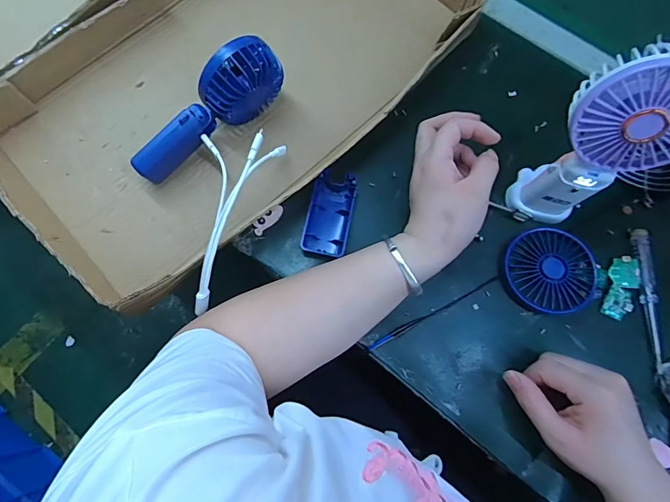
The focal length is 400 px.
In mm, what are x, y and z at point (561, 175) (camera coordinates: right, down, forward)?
(196, -66, 372)

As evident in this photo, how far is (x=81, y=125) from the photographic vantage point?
17.25 inches

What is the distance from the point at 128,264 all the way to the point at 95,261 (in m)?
0.035

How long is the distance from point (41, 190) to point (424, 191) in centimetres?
40.1

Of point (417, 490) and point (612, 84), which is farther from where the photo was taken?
point (612, 84)

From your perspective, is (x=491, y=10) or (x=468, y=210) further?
(x=491, y=10)

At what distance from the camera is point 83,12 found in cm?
41.8

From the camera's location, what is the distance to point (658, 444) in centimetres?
39.6

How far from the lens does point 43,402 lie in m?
1.010

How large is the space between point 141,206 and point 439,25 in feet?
1.322

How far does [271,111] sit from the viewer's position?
18.13 inches

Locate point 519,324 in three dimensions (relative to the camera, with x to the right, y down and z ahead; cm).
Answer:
(18.1, 7.3, 41.9)

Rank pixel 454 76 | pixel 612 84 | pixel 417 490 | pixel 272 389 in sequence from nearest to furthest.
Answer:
pixel 417 490, pixel 612 84, pixel 272 389, pixel 454 76

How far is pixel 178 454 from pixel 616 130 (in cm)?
35.6

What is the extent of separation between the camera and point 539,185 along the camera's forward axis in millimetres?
407

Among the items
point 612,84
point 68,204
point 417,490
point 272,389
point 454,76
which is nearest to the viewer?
point 417,490

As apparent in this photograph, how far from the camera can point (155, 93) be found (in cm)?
45.2

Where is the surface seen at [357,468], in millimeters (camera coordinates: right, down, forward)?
(13, 130, 245)

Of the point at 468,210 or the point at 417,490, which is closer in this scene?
the point at 417,490

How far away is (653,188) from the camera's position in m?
0.429

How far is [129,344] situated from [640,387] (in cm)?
109.6

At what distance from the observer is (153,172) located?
0.409 metres

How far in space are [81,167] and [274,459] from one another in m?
0.397
